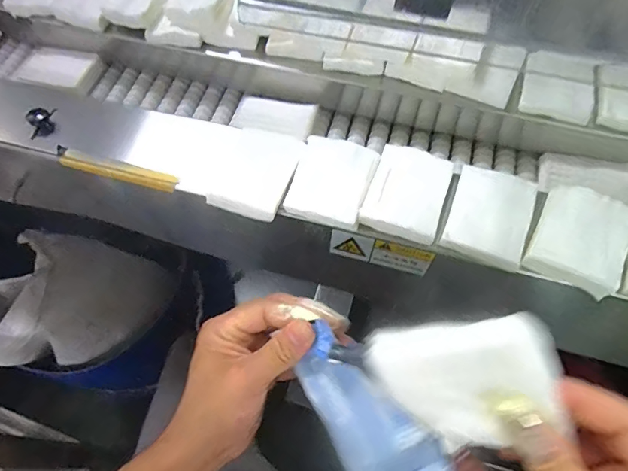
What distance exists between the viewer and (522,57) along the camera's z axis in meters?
0.495

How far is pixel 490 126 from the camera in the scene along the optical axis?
1.922 ft

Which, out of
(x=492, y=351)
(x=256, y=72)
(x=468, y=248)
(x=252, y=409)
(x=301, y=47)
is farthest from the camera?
(x=256, y=72)

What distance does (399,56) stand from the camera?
1.710 ft

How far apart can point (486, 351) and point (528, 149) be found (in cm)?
41.1

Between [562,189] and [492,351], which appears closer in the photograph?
[492,351]

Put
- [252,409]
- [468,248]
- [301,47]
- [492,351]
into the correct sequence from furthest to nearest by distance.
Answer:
1. [301,47]
2. [468,248]
3. [252,409]
4. [492,351]

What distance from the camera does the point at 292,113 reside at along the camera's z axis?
1.851ft

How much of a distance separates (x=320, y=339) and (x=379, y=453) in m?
0.085

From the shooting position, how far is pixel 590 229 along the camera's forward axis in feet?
1.328

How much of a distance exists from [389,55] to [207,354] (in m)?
0.405

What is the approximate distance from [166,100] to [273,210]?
309 mm

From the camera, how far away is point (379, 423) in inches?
11.59

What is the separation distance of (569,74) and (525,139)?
9.0 centimetres

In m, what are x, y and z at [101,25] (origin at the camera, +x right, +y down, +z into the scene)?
(-0.289, -0.285, 0.576)

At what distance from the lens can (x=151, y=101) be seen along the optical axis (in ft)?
2.010

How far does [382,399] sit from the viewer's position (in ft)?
0.967

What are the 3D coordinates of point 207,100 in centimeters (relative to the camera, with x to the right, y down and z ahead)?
(-15.3, -19.2, 61.0)

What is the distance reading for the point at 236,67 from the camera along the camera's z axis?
0.625m

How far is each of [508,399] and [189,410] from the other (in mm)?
206

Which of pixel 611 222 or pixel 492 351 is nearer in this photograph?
pixel 492 351

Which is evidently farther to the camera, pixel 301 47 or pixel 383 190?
pixel 301 47

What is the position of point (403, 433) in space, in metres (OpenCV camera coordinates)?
(0.059, 0.132, 0.286)
